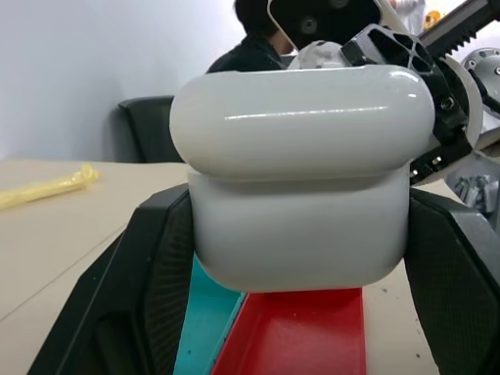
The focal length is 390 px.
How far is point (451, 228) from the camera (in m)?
0.07
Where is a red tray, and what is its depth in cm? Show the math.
Position in the image: (290, 340)
Edges: (223, 347), (364, 347)
Apparent span = 364 − 223 = 141 px
Actual span ≈ 9.5 cm
Distance from the camera = focal length × actual span / apparent span = 390 × 9.5 / 141 = 26.3 cm
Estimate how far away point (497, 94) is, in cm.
22.5
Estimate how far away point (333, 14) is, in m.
0.18
